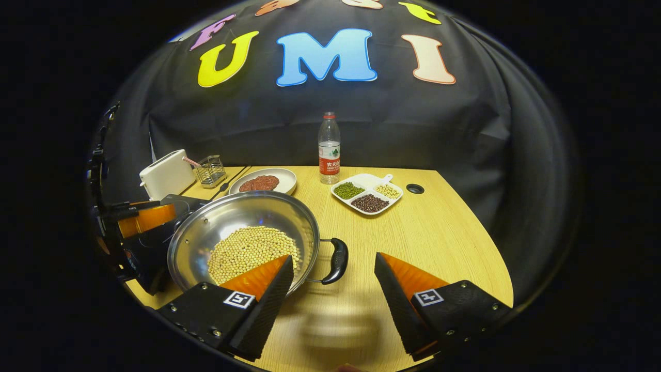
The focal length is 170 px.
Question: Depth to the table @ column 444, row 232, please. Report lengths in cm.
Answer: Estimated at 27.5 centimetres.

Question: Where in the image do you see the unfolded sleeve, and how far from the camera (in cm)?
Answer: I can't spot any unfolded sleeve.

